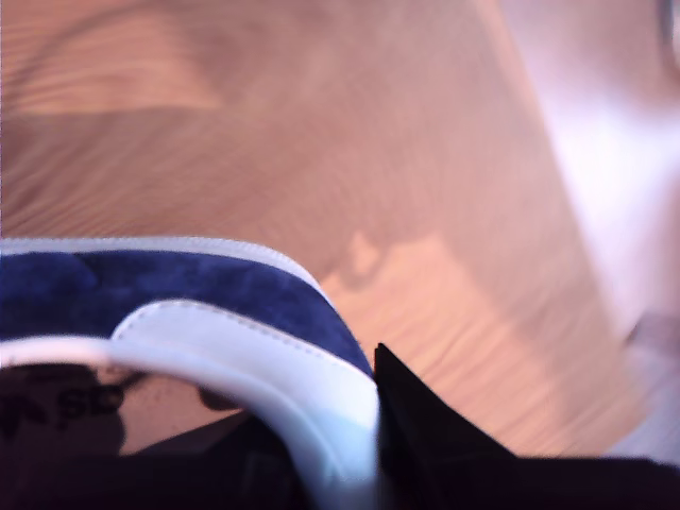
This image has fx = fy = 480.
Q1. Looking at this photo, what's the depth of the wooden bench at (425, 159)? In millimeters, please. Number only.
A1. 243

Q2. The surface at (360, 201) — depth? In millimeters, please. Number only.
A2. 236

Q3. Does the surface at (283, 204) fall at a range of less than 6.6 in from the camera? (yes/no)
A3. No.

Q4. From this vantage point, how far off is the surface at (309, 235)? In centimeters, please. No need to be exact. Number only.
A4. 23

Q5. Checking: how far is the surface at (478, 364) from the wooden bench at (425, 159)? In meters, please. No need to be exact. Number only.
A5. 0.11

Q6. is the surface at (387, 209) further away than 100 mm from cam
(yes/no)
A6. Yes.

